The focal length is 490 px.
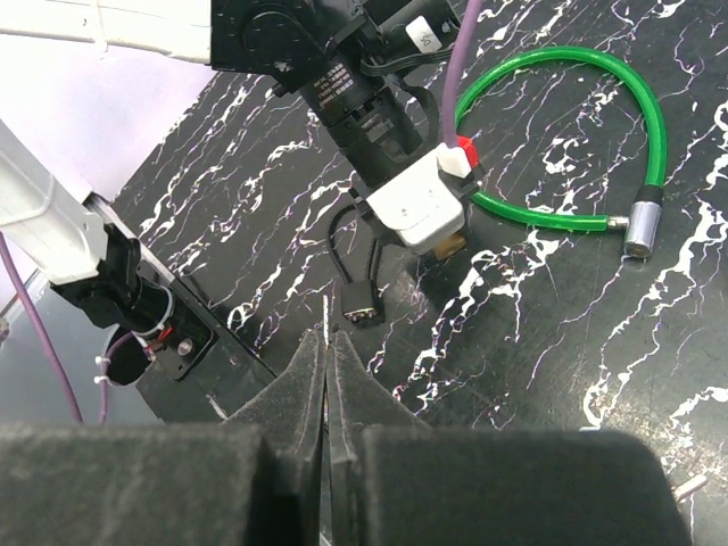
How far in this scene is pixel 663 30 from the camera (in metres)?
0.481

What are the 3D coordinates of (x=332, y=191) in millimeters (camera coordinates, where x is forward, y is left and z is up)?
(568, 37, 93)

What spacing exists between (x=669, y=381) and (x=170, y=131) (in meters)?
0.735

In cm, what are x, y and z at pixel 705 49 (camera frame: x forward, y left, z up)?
(45.4, -30.2, 19.8)

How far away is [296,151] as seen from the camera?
2.047 feet

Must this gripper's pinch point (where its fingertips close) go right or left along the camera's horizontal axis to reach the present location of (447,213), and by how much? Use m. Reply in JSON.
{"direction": "right", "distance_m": 0.062}

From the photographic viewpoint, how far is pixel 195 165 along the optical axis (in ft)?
2.309

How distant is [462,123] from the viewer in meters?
0.532

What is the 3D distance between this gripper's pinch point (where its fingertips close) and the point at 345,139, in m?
0.241

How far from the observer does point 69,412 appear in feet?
1.949

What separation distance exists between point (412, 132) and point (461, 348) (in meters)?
0.184

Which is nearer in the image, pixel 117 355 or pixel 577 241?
pixel 577 241

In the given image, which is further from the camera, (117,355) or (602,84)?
(117,355)

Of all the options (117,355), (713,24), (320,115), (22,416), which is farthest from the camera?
(22,416)

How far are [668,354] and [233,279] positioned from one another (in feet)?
1.407

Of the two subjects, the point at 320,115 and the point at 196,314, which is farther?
the point at 196,314

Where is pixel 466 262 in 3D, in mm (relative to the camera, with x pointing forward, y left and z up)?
(460, -94, 10)

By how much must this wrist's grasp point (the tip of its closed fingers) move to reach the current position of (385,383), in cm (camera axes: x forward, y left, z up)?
(29.2, -3.0, -7.8)

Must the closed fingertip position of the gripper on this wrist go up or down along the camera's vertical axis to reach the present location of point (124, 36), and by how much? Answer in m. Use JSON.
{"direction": "up", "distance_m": 0.160}

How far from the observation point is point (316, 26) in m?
0.292

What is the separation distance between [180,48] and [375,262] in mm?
274

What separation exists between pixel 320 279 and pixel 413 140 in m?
0.202

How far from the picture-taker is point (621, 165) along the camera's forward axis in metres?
0.439

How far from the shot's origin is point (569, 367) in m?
0.386

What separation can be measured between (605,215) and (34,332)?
75.5 centimetres

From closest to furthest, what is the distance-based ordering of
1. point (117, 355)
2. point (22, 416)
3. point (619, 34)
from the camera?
point (619, 34)
point (117, 355)
point (22, 416)

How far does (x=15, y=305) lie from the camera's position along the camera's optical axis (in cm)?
75.2
